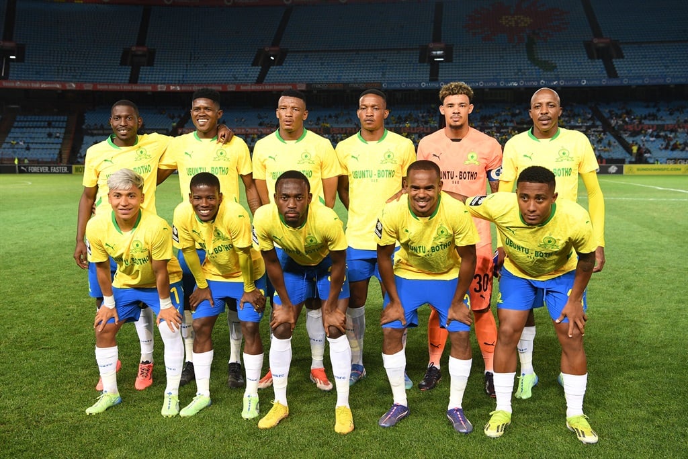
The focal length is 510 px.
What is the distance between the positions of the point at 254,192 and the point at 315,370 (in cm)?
175

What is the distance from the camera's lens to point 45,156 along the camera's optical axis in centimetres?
3809

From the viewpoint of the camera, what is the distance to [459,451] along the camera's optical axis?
3.41 metres

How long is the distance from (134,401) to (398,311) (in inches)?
90.6

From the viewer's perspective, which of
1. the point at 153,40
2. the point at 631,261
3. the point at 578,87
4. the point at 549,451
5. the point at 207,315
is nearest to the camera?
the point at 549,451

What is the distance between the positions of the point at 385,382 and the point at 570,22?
48.4 metres

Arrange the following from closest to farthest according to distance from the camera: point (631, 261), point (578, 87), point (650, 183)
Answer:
point (631, 261) < point (650, 183) < point (578, 87)

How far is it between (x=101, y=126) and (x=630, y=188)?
127 ft

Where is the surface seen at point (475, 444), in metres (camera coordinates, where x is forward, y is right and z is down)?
(3.50, 0.91, 1.48)

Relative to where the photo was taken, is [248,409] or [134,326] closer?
[248,409]

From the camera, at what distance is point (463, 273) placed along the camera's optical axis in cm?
375

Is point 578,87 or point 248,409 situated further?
point 578,87

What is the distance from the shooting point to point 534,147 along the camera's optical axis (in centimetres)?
422

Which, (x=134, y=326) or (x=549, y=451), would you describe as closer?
(x=549, y=451)

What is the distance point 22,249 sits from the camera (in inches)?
400

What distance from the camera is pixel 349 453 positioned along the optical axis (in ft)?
11.1

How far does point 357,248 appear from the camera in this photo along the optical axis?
4.51 metres

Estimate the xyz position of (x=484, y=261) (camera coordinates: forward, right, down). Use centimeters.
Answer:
(441, 122, 27)

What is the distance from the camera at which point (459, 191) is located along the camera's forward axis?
4.54 m

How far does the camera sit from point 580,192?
69.0ft

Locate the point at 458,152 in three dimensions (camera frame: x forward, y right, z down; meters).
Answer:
(4.54, 1.02, -0.69)

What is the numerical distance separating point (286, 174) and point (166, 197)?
1712 cm

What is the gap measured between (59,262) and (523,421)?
8.52 metres
